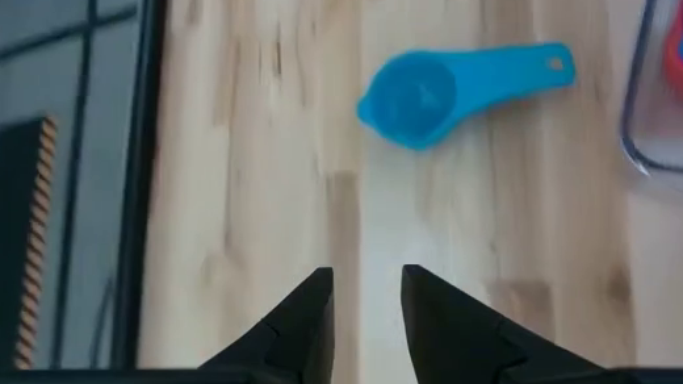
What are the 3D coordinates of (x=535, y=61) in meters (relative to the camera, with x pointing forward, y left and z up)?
(0.280, -0.124, 0.084)

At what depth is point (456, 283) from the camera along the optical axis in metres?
0.30

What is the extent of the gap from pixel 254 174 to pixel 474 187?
0.622 ft

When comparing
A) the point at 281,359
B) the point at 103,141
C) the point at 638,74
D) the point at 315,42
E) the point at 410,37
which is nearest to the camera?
the point at 281,359

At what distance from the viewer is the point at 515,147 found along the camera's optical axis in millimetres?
299

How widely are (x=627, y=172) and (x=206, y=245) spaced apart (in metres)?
0.33

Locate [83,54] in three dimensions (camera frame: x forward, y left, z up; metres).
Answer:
(1.886, 1.163, 0.618)

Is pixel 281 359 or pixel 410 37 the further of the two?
pixel 410 37

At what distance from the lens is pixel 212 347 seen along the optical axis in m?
0.36

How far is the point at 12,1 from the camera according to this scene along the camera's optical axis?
219.4 centimetres

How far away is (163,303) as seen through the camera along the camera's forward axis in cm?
39.4

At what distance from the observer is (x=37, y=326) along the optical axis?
1715 millimetres

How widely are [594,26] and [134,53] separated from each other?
0.42 metres

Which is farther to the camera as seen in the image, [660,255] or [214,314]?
[214,314]

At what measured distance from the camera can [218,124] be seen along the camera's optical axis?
1.338 feet

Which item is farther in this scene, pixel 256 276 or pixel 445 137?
pixel 256 276

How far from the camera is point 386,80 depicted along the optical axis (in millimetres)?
314

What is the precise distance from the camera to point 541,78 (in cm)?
27.8

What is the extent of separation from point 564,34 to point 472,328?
29.7 cm

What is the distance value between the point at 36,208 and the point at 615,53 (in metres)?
2.20

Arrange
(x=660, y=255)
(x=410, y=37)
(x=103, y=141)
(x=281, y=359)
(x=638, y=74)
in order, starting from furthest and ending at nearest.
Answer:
(x=103, y=141), (x=410, y=37), (x=638, y=74), (x=660, y=255), (x=281, y=359)

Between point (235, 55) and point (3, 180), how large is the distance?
2.18 metres

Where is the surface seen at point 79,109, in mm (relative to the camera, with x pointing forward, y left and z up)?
(1834, 1153, 361)
